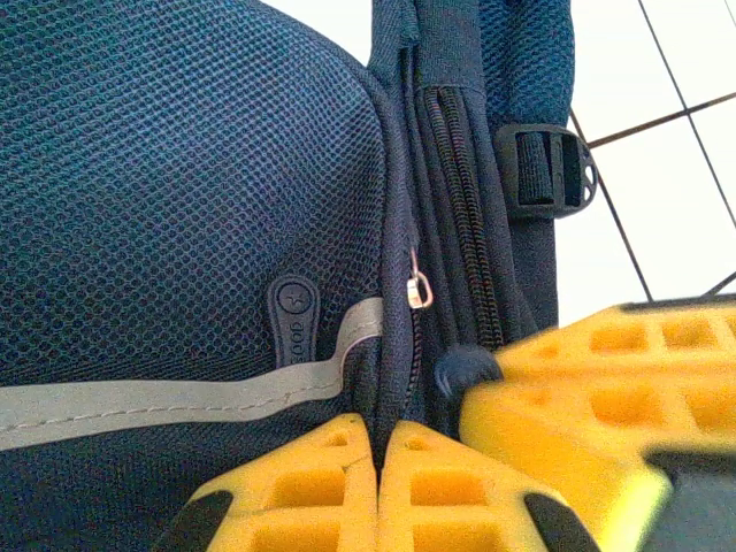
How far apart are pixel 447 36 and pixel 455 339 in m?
0.10

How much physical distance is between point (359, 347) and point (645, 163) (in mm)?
225

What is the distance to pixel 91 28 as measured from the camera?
0.10 meters

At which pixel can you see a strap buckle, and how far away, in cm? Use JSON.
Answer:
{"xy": [546, 170], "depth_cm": 15.2}

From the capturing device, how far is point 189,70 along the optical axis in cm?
11.0

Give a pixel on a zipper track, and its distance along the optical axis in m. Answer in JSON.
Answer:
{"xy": [460, 230], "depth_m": 0.134}

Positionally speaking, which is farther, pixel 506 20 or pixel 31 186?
pixel 506 20

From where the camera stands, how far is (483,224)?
0.451 ft

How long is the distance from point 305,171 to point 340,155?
0.037 ft

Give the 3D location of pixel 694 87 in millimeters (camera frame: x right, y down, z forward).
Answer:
(205, -119, 282)

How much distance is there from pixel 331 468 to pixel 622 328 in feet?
0.21

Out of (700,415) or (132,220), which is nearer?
(700,415)

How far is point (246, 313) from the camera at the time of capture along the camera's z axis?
0.11 m

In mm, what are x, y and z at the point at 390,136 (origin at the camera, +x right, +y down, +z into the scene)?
(7, -40, 128)

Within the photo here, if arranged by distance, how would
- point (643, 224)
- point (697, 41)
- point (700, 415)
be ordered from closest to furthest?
point (700, 415) → point (643, 224) → point (697, 41)

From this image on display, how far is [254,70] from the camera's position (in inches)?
4.61

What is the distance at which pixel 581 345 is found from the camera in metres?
0.09

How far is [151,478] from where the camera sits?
0.10 metres

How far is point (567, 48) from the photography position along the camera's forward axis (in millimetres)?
156
